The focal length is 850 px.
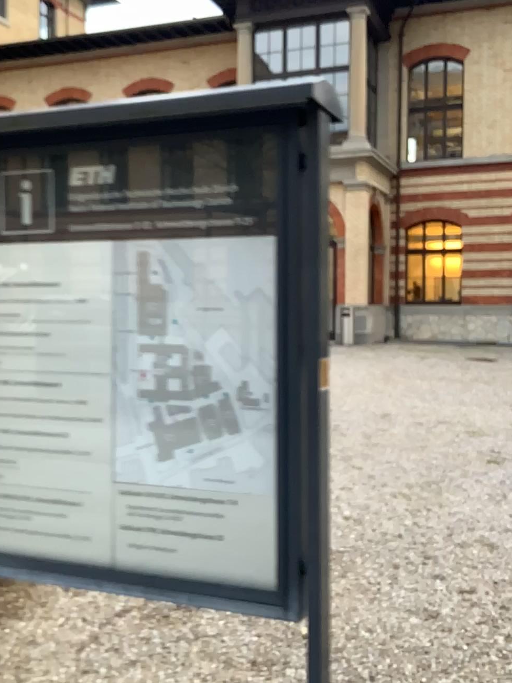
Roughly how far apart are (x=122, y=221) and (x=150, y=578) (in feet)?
2.79

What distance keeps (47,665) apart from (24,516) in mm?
1544

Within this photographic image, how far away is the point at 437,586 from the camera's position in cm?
441

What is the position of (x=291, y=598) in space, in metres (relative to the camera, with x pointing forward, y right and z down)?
(1.90, 0.08, 0.57)

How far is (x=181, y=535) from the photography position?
1.98 metres

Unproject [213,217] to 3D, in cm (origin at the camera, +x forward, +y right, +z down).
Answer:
(193, -10, -28)

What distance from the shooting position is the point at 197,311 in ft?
6.39

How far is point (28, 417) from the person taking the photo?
2.13 meters

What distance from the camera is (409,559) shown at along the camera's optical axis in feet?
15.8

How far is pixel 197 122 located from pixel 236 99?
0.13 meters

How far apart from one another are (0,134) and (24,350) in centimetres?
54

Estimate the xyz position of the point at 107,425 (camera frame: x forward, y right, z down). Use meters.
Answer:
(2.05, -0.36, 0.20)

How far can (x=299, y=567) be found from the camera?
193 cm

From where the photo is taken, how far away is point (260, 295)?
1.89 meters

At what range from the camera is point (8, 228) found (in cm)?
214

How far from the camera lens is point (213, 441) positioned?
1.95 meters
